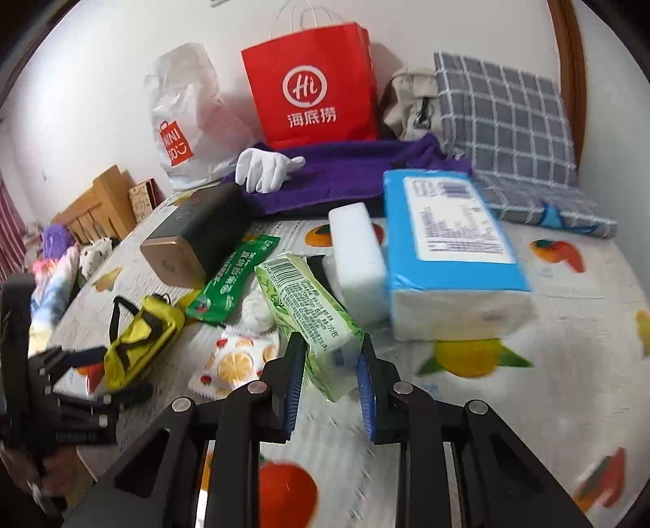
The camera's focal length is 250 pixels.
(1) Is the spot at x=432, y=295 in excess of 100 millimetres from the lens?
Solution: Yes.
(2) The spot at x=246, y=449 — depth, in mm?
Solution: Roughly 50 millimetres from the viewpoint.
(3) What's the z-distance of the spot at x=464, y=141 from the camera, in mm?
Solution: The depth is 298 millimetres.
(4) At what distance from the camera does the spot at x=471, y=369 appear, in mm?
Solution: Looks like 137 millimetres.
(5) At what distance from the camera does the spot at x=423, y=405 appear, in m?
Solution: It's 0.067 metres away.
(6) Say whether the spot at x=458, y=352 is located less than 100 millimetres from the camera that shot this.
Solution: No.
